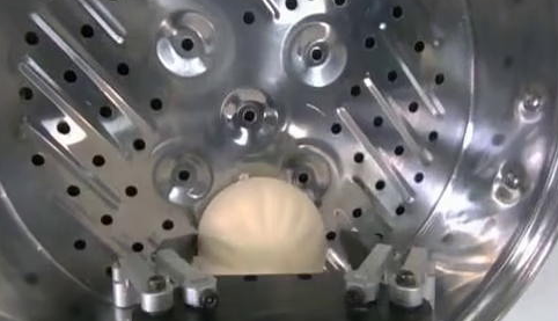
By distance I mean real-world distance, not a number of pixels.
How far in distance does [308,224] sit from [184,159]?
85 mm

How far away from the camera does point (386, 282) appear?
16.7 cm

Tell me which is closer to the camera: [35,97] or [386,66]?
[35,97]

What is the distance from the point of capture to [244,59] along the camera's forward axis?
0.208 m

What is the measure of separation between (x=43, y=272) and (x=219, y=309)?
0.113m

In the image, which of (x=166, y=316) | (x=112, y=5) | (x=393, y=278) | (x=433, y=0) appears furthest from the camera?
(x=433, y=0)

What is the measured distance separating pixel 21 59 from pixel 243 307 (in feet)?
0.529

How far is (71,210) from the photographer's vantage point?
0.207 meters

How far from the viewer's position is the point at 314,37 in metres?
0.214

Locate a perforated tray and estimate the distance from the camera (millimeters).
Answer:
[120,78], 197 millimeters

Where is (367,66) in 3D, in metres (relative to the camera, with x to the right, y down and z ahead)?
(0.052, -0.055, 0.225)

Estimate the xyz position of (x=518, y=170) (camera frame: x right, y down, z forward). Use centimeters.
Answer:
(12.5, 0.5, 20.4)

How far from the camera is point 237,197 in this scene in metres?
0.234

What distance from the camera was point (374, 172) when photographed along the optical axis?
0.795ft

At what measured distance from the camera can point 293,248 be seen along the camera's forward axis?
23.1 centimetres

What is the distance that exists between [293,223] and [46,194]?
14.0 centimetres

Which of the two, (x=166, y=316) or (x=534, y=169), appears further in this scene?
(x=534, y=169)

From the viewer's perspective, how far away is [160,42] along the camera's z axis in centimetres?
19.6
